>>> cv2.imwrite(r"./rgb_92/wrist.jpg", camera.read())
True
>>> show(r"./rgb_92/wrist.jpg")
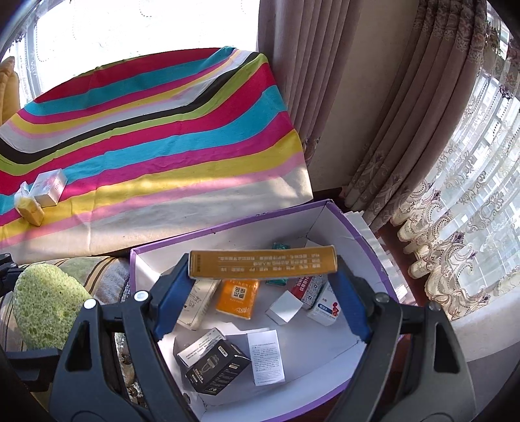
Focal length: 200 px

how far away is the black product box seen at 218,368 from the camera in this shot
About 17.6 cm
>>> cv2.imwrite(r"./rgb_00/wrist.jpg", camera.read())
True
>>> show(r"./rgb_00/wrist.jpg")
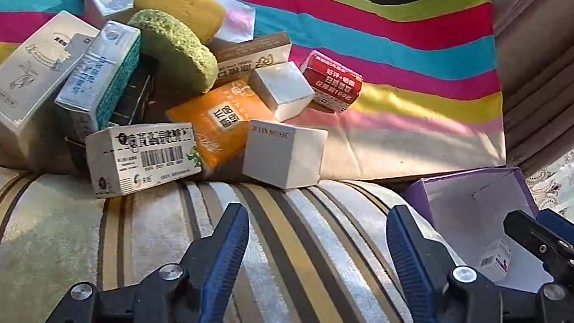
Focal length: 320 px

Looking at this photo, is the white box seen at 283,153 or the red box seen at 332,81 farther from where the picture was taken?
The red box
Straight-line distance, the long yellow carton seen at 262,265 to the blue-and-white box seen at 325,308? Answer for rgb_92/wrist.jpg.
About 22.2 cm
